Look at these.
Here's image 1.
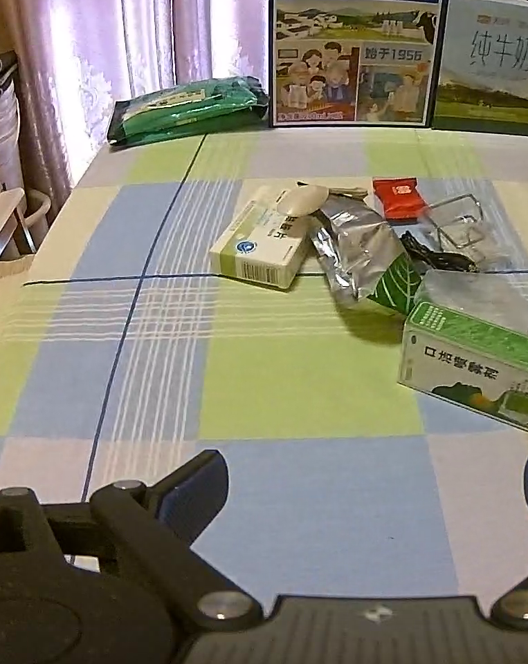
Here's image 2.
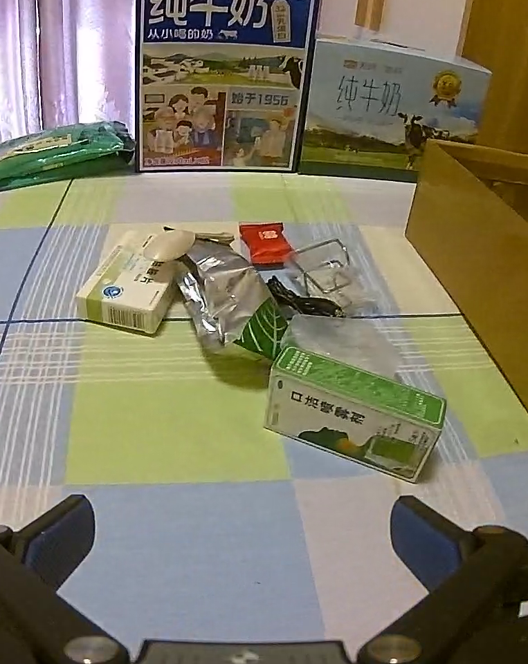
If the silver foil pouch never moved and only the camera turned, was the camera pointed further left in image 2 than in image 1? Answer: no
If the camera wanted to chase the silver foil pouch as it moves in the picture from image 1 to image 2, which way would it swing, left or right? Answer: left
